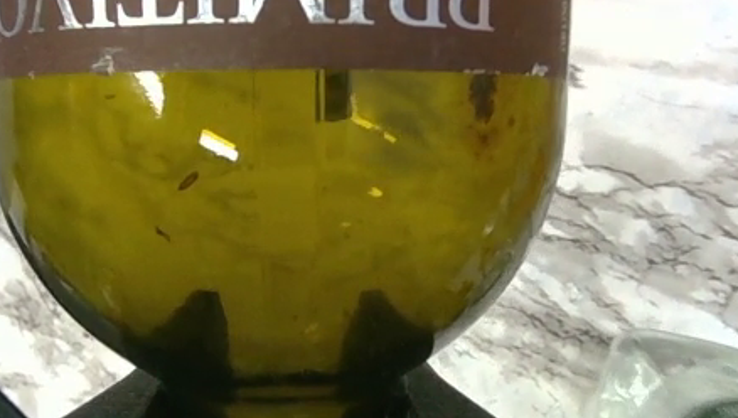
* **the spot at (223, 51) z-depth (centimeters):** 7.6
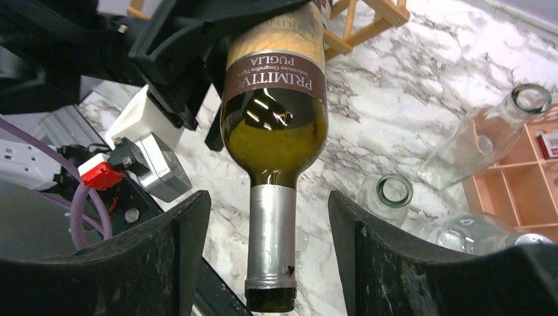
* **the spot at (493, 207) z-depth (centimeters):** 41.5
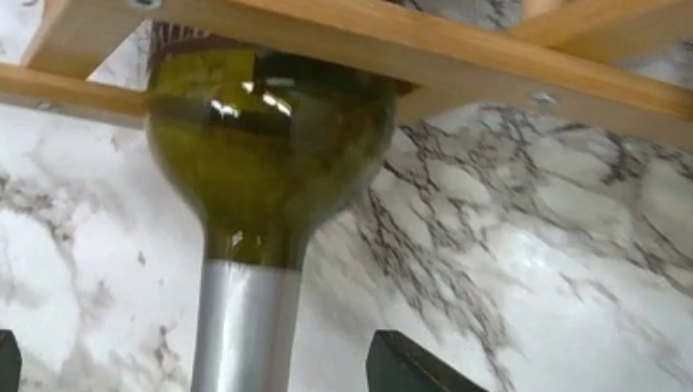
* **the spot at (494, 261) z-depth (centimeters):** 28.2
